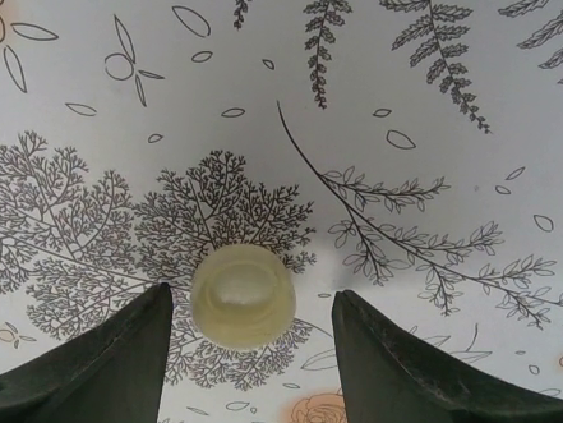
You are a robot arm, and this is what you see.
Q: Quick one: depth of point (x=448, y=78)?
A: 126 millimetres
Q: For this image, determine the depth of point (x=210, y=119).
A: 128 millimetres
Q: How far away from the viewer does point (x=198, y=145) sit?
A: 131 millimetres
Q: Which is nearer to us in this shot, point (x=7, y=312) or point (x=356, y=346)?
A: point (x=356, y=346)
Q: please estimate depth for point (x=501, y=133)
A: 133 millimetres
Q: Depth of point (x=109, y=171) from the viewer?
A: 134 millimetres
